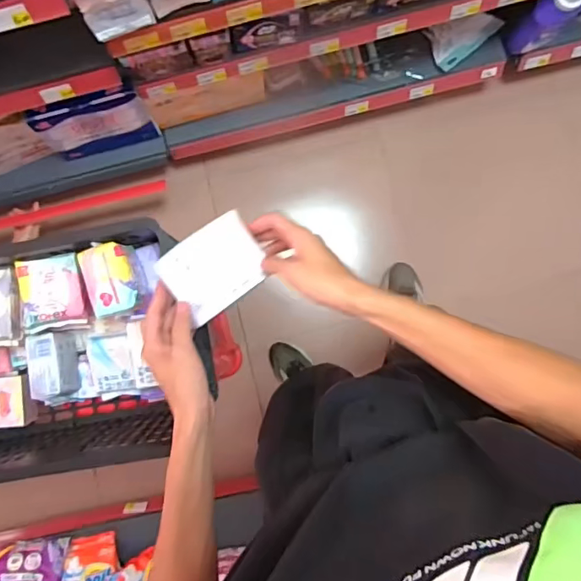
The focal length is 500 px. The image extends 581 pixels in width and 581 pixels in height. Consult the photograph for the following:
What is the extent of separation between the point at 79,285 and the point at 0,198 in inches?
29.81

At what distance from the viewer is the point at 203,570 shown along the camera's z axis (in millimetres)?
468

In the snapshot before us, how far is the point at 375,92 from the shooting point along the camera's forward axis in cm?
130.2

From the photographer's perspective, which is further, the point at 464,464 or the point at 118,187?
the point at 118,187

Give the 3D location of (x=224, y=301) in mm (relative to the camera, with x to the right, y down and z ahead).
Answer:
(-75, 11, 541)

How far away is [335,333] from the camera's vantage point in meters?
1.527

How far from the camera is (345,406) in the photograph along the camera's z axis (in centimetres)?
53.8

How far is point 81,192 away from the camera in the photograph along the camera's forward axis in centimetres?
137.8

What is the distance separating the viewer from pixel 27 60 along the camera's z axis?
2.889 feet

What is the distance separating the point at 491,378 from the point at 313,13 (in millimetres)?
778

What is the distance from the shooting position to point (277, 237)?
54.8cm

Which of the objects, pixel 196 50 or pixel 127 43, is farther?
pixel 196 50

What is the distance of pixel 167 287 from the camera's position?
0.536m

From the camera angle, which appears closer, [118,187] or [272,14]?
[272,14]

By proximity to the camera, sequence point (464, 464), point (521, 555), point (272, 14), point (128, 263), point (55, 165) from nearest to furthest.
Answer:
point (521, 555), point (464, 464), point (128, 263), point (272, 14), point (55, 165)

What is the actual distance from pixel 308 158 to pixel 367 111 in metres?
0.212

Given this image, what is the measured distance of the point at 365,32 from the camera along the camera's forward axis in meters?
1.046

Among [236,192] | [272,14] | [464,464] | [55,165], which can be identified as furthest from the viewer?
[236,192]

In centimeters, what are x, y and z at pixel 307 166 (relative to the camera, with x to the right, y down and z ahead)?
(4.2, -36.5, 147.5)

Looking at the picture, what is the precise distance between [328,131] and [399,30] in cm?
39.2

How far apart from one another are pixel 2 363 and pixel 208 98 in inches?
28.65

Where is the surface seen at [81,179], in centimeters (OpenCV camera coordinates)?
(-58.7, -31.0, 134.1)

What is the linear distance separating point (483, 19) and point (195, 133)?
0.769 m
